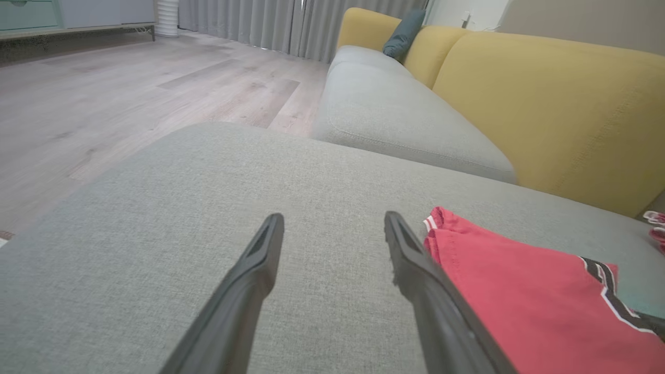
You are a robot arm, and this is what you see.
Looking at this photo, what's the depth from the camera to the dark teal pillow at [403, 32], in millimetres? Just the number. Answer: 2221
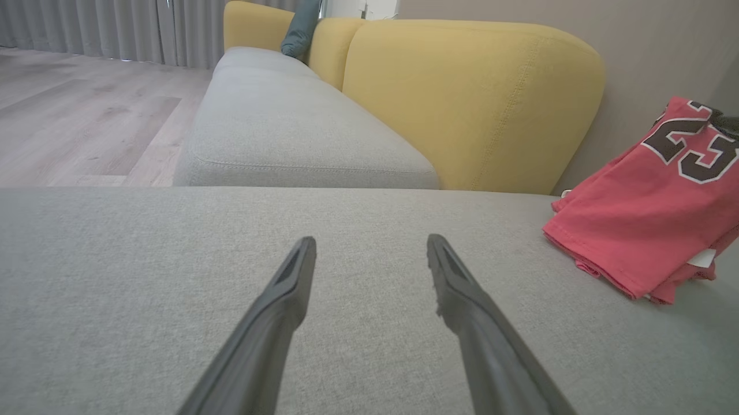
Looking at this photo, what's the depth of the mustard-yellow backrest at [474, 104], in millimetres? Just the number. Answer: 642
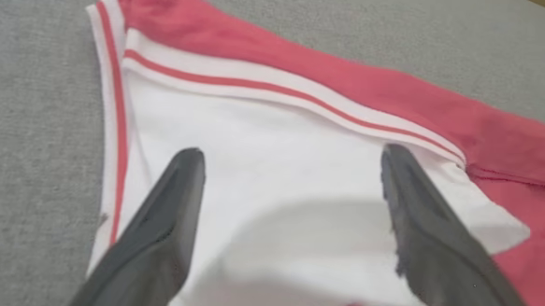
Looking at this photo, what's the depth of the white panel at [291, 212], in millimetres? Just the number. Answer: 173
